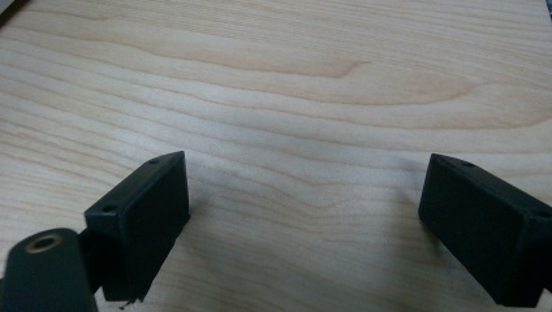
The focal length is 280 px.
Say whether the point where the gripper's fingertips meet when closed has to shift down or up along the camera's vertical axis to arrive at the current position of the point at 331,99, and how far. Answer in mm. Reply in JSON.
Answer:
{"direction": "up", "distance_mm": 33}

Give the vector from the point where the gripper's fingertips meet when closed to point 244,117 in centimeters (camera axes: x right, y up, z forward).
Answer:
(-2.2, 2.5, 0.7)

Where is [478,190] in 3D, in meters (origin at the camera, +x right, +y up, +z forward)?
(0.050, -0.008, 0.068)

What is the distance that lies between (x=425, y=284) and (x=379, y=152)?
4.8cm

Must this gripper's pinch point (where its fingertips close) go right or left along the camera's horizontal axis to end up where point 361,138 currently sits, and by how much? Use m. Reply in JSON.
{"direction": "right", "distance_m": 0.026}

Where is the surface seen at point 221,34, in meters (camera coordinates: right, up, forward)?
(-0.027, 0.062, 0.142)

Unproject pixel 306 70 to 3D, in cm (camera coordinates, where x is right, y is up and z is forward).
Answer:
(1.5, 4.0, 13.1)

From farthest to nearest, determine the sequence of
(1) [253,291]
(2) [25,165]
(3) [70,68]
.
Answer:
(3) [70,68] → (2) [25,165] → (1) [253,291]

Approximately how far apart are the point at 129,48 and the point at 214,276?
4.56 inches

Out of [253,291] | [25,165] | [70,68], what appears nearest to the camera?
[253,291]

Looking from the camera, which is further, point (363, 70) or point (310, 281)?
point (363, 70)

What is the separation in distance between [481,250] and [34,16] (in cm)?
21.9

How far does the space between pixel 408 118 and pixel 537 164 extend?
50mm

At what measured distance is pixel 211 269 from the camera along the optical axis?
92 millimetres

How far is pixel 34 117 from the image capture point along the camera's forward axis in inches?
4.72

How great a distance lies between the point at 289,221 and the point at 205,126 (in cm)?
5.2

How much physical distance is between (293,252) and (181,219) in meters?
0.04

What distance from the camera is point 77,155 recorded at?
0.11 m

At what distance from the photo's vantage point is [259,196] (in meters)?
0.10

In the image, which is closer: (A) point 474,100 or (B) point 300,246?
(B) point 300,246

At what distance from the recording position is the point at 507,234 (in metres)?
0.06

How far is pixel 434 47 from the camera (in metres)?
0.14

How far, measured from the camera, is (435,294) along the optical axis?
0.09m

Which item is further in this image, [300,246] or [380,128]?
[380,128]

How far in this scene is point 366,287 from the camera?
0.09 m

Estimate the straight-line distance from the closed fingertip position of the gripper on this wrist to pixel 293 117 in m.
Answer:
0.03

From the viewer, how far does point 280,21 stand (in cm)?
14.6
